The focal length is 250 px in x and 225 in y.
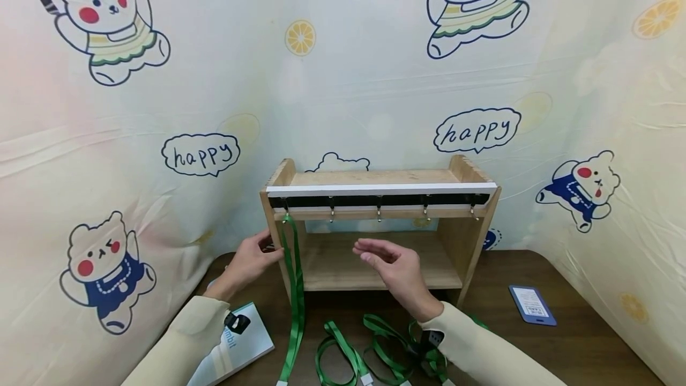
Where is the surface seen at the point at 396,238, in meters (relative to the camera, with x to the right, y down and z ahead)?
(0.127, 0.147, 0.727)

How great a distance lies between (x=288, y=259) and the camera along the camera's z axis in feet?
1.575

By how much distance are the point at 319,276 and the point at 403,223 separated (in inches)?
11.53

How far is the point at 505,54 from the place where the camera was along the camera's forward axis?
0.463 metres

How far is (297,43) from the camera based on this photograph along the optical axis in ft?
1.588

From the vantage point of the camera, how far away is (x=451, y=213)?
444mm

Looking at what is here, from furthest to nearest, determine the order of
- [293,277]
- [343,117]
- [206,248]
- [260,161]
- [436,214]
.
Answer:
[206,248], [260,161], [343,117], [293,277], [436,214]

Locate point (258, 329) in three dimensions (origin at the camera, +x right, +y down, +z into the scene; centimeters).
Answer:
(-21.3, 34.2, 56.8)

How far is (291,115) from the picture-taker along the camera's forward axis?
0.555m

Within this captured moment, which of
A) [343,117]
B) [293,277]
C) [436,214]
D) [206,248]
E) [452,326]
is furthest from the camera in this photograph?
[206,248]

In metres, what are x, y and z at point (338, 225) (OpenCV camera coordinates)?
(-0.042, 0.108, 0.744)

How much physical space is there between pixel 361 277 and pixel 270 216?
26.6 cm

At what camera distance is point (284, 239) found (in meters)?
0.460

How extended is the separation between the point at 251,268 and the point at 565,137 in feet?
2.395

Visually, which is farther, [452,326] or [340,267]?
[340,267]

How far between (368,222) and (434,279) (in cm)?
25.2

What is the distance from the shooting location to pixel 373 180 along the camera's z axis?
56.6cm

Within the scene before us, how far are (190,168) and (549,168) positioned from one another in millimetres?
858

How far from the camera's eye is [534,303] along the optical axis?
619 mm

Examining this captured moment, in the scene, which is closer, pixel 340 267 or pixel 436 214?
pixel 436 214

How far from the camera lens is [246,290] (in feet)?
2.223

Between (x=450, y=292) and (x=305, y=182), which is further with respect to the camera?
(x=450, y=292)

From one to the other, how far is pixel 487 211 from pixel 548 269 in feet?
1.664
